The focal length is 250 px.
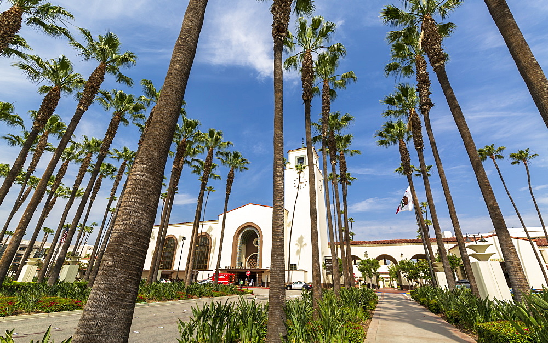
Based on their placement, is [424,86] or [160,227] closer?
[424,86]

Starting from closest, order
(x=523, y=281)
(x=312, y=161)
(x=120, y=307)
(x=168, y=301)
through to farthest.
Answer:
(x=120, y=307) < (x=523, y=281) < (x=312, y=161) < (x=168, y=301)

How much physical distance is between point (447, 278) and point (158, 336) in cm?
1534

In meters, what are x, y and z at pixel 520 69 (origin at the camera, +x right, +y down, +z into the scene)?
(6.21, -2.56, 6.30)

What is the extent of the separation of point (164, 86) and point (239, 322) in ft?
17.9

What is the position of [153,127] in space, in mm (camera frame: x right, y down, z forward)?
(-1923, -705, 4008)

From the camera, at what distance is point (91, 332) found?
2.64 meters

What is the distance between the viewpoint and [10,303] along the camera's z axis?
1029 cm

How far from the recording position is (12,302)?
1041 cm

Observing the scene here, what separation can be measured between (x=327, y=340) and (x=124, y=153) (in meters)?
29.1

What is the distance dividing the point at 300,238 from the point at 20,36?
37.9 metres

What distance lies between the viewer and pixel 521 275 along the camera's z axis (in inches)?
287

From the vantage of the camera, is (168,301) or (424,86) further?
(168,301)

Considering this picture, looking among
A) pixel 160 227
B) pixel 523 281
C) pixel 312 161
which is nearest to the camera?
pixel 523 281

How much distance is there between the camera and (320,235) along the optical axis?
4144 cm

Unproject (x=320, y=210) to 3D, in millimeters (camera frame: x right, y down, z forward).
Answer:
(8358, 6989, 44719)

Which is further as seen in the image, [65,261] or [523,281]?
[65,261]

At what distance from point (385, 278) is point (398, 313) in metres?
45.1

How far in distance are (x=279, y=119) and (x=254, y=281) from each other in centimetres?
3978

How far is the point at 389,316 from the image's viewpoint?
12266 mm

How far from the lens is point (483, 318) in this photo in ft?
24.5

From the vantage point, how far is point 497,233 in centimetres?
795

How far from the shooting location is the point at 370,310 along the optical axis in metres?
13.3
